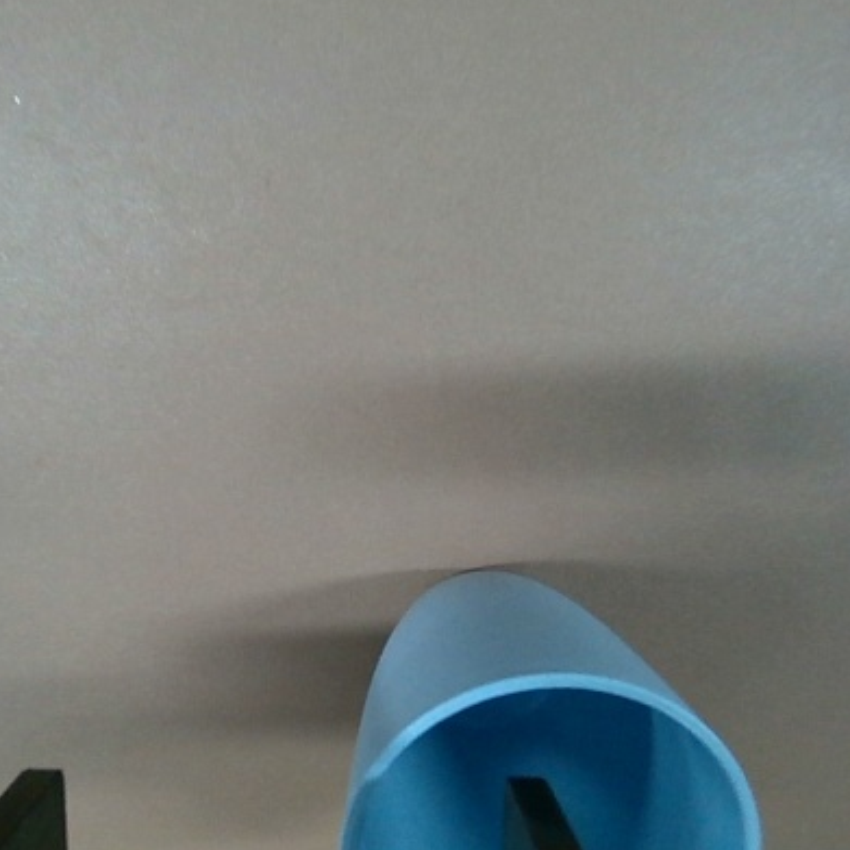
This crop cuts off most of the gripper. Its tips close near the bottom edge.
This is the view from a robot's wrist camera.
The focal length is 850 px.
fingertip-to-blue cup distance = 5.1 cm
